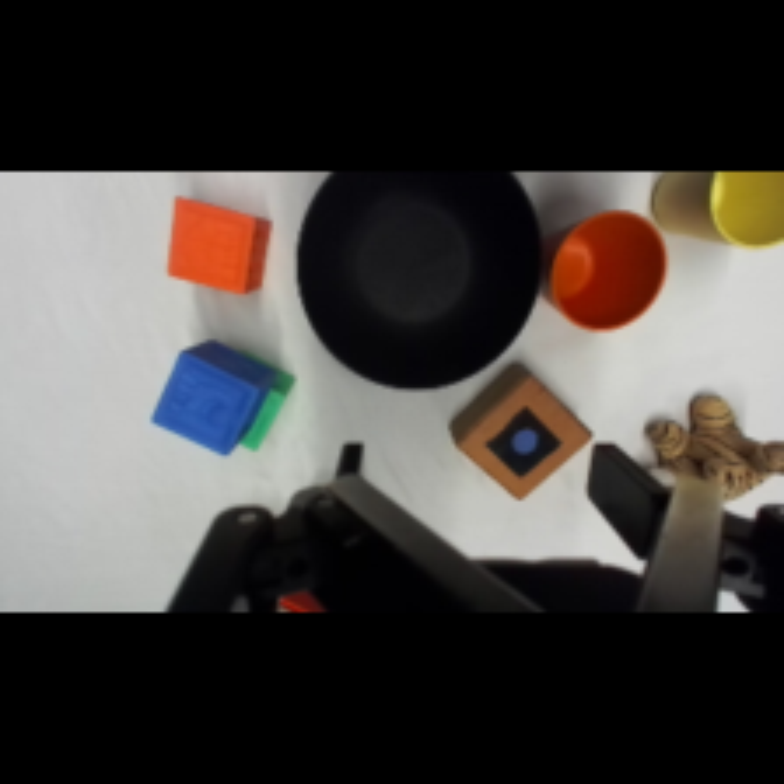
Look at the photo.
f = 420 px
How far back from the lens is the block at (x=516, y=432) (metres)? Just the number. 0.369
distance from camera to the blue cube (metres)? Just the number. 0.283
How far does the blue cube at (x=215, y=397) sit from the block at (x=516, y=432) (metres)? Just the number. 0.244
Planning a pinch grasp on the block at (x=516, y=432): how wide is it (metres)? Just the number. 0.092
Is the blue cube's width bigger than 0.1m? (Y/N) N
